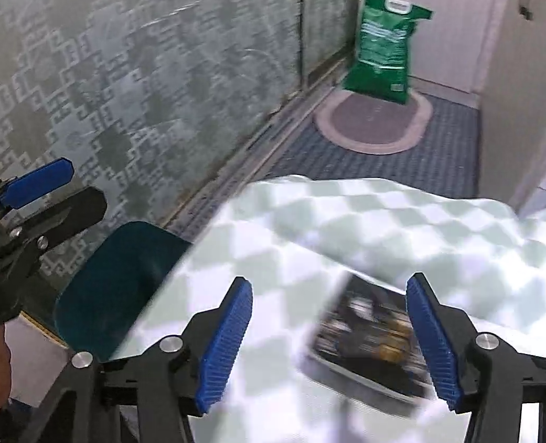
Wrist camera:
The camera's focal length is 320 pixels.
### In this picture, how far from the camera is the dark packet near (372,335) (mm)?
154 mm.

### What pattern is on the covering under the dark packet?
It has a checked pattern of white and pale grey-green squares.

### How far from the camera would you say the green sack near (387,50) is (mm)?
1044 mm.

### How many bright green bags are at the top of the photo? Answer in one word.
One

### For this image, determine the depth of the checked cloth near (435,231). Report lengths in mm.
210 mm.

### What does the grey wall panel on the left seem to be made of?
It seems to be made of galvanized metal.

